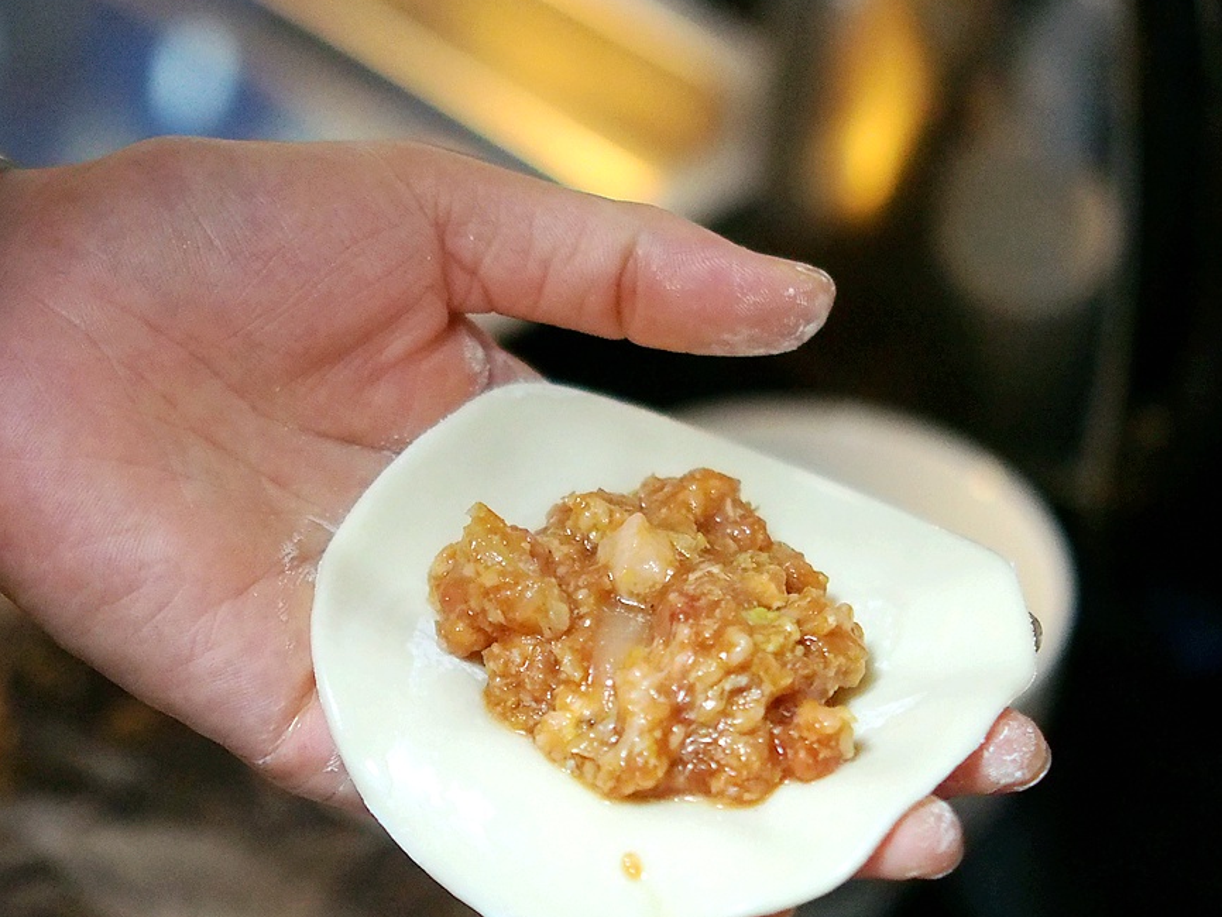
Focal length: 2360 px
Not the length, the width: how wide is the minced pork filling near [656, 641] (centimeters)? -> 6.7 centimetres
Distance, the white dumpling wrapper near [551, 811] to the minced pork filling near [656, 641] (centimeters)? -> 3.1 centimetres
